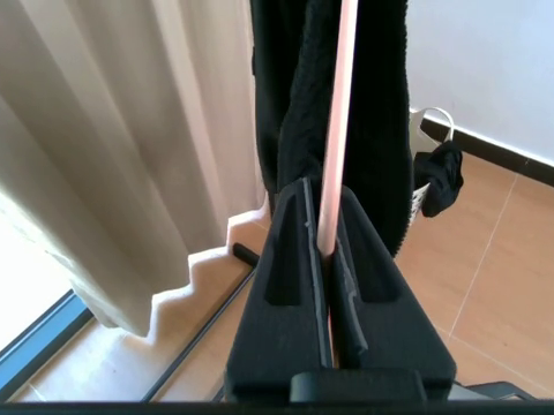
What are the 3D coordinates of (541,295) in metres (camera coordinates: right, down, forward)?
(0.834, 0.278, 1.154)

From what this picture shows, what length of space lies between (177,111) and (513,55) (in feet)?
3.622

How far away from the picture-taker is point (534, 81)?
4.005 ft

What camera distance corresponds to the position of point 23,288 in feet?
3.602

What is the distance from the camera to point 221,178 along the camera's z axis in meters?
1.231

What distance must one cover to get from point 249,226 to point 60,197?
72.1 cm

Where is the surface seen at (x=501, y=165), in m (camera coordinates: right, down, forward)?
(0.900, -0.170, 1.478)

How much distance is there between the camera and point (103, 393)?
3.518 ft

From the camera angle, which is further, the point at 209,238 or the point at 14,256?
the point at 209,238

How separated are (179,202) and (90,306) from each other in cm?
35.7

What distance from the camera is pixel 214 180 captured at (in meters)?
1.161

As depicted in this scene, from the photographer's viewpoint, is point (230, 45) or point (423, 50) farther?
point (423, 50)

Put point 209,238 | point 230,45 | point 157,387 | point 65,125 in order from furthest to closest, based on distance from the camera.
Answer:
point 209,238 > point 157,387 > point 230,45 > point 65,125

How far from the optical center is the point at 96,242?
0.891 m

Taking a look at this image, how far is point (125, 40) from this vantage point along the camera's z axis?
2.355 ft

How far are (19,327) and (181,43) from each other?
96.4 centimetres

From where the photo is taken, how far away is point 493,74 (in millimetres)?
1292

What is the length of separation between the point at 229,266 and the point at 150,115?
24.60 inches

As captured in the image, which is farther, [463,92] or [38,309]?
[463,92]

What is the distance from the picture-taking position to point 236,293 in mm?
1235

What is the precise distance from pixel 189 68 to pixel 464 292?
104.3 centimetres

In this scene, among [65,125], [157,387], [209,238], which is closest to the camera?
[65,125]

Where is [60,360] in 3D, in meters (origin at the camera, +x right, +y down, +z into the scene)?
(-0.647, 0.459, 1.146)
